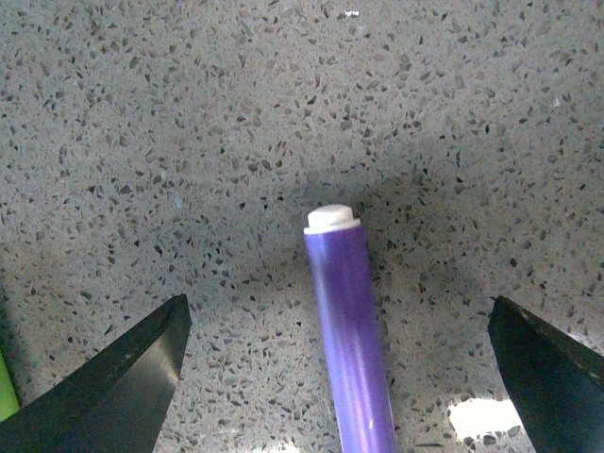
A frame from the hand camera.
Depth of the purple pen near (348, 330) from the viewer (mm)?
98 millimeters
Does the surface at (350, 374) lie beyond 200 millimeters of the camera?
no
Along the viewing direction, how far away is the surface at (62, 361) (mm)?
118 millimeters
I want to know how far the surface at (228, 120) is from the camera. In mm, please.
109 millimeters
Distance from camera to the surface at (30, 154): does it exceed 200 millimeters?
no
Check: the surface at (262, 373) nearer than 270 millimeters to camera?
yes
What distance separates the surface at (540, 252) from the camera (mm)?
106 millimeters
